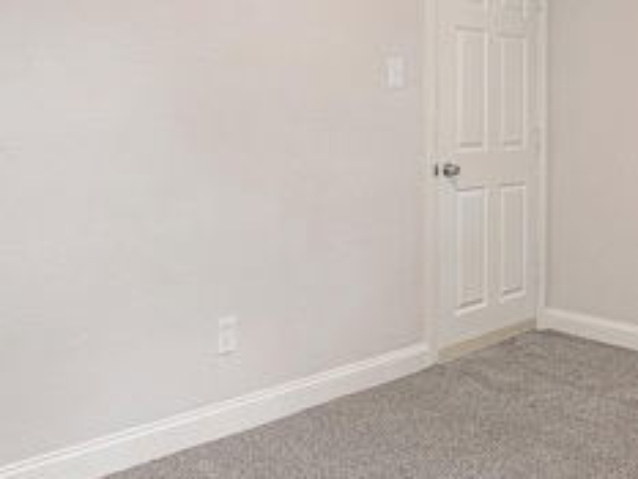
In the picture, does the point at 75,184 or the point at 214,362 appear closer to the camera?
the point at 75,184

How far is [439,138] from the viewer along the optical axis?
139 inches

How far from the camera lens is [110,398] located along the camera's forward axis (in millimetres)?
2679

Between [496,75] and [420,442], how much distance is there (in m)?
1.90

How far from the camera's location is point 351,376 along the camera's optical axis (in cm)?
334

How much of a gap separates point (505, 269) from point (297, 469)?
1779mm

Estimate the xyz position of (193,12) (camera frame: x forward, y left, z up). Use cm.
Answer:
(263, 44, 82)

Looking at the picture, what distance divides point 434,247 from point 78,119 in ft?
5.85

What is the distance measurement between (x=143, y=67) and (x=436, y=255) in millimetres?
1700

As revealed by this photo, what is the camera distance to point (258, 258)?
298 centimetres

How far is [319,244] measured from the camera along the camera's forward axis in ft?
10.4

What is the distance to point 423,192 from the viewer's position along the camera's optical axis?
351 cm

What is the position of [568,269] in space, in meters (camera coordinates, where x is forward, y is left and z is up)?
(4.10, -1.40, -0.15)

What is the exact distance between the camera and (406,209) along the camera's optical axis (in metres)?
3.46

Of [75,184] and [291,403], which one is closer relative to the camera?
[75,184]

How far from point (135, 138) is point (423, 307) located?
1.65m

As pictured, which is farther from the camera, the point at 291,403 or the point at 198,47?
the point at 291,403

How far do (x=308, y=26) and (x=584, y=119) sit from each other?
178cm

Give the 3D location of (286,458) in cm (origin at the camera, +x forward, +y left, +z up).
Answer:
(278, 9, -72)

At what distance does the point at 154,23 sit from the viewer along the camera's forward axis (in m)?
2.54

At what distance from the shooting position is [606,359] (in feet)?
12.0
